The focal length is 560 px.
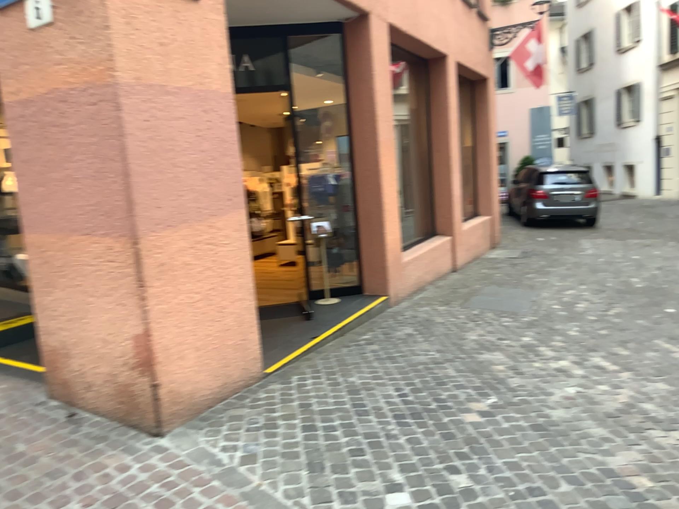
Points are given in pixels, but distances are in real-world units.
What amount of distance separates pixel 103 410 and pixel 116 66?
6.19 ft

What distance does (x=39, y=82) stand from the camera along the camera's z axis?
300 cm

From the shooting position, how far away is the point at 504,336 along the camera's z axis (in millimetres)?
4887

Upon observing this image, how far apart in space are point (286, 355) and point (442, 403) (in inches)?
52.7

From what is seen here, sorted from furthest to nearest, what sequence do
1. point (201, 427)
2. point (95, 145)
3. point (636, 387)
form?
point (636, 387) → point (201, 427) → point (95, 145)

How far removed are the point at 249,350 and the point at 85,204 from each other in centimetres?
139

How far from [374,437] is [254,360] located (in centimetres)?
114

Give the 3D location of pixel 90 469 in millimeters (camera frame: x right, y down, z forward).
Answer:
(-1148, 1011, 2646)

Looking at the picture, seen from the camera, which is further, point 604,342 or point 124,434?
point 604,342

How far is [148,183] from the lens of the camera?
2898 millimetres

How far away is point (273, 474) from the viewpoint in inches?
101

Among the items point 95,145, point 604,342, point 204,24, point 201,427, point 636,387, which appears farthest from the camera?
point 604,342

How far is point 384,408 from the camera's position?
3.29m

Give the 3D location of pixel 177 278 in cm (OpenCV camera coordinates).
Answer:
(-87, 13, 313)

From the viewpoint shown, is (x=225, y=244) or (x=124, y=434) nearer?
(x=124, y=434)

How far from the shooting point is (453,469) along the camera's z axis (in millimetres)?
2592

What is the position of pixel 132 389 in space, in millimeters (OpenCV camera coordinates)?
(-1083, 727, 3023)

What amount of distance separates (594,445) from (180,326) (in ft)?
7.46

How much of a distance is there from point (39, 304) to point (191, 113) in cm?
147

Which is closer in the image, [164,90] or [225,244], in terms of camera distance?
[164,90]

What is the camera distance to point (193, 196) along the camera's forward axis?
3.25 metres

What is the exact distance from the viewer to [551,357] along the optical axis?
14.1 feet

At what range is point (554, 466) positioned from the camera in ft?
8.61
